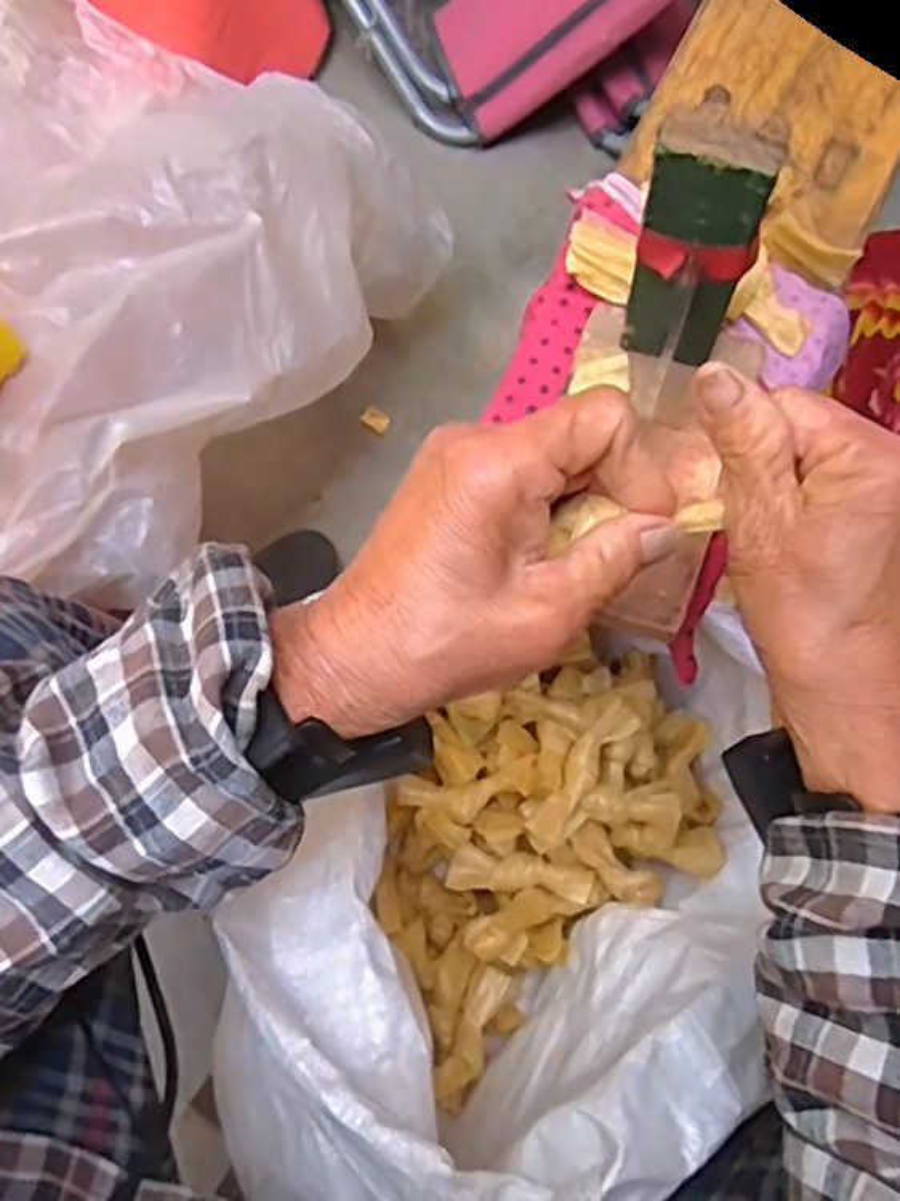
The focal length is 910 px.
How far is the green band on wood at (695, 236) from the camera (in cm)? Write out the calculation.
Endpoints: (715, 87), (630, 353)
Real size ≈ 10.1 cm
Apparent size = √((715 − 630)² + (353 − 87)²) = 279 px
Distance = focal length × real size / apparent size = 910 × 10.1 / 279 = 32.9 cm
